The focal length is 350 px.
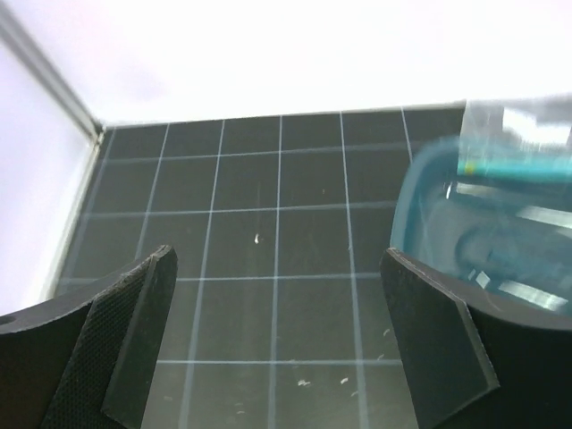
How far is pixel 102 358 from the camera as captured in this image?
0.289ft

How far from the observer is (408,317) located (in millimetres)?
119

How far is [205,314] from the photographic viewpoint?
464mm

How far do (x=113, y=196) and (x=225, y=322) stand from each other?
0.960 ft

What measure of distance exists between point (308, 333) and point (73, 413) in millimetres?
384

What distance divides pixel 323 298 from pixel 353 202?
0.502ft

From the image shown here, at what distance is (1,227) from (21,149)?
0.121 meters

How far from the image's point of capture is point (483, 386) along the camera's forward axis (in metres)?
0.076

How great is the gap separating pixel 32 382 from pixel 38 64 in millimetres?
646

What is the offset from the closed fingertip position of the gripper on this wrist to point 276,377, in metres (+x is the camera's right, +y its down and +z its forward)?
(-0.009, 0.174, 0.268)

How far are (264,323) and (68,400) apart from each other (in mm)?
389

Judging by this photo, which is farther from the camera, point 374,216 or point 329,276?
point 374,216

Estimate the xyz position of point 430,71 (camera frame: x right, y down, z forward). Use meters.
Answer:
(0.234, -0.237, 0.567)

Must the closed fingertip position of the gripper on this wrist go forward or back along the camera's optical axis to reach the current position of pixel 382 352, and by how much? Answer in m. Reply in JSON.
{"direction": "forward", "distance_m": 0.270}

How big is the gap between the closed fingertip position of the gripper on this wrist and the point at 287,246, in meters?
0.352

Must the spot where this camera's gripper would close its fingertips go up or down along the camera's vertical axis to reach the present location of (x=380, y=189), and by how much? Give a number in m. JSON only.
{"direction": "up", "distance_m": 0.060}

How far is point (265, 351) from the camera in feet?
1.423

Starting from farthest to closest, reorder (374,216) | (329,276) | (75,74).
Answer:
1. (75,74)
2. (374,216)
3. (329,276)

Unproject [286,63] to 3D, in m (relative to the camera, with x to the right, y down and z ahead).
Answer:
(-0.001, -0.245, 0.561)

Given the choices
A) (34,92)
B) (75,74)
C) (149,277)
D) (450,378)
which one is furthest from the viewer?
(75,74)

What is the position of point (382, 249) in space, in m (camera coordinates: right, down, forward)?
(0.132, 0.046, 0.482)

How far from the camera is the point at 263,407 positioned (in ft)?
1.323

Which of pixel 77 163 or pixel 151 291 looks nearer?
pixel 151 291

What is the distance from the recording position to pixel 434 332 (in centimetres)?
10.0

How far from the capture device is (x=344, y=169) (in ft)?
1.819

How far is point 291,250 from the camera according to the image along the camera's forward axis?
0.496 m
